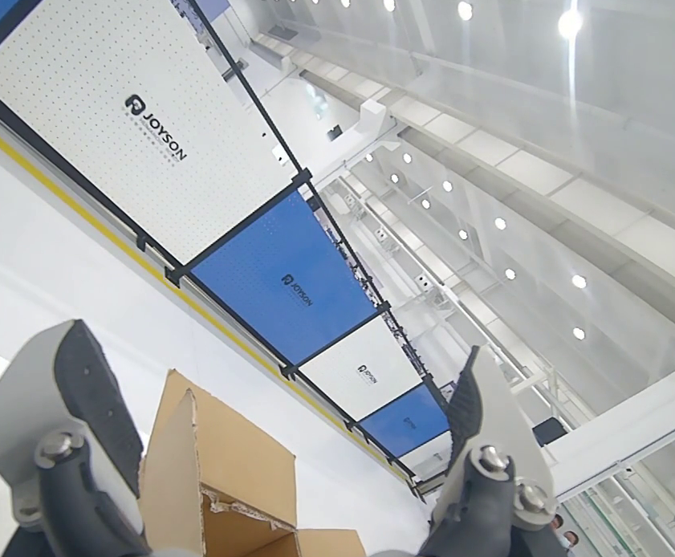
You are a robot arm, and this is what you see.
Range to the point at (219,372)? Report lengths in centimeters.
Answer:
The z-distance from the camera to the point at (219,372) is 238.0 centimeters.
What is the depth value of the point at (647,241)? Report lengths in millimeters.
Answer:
The point at (647,241) sits 5166 millimeters from the camera.
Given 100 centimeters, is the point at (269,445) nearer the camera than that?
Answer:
yes
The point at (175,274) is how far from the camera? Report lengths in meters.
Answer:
The estimated depth of the point at (175,274) from the camera is 2.637 meters.
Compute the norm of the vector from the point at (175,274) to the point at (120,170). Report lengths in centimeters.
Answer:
The distance separating the point at (175,274) and the point at (120,170) is roughly 76.8 centimeters.
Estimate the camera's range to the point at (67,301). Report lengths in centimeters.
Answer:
The distance between the lens and the point at (67,301) is 151.9 centimeters.
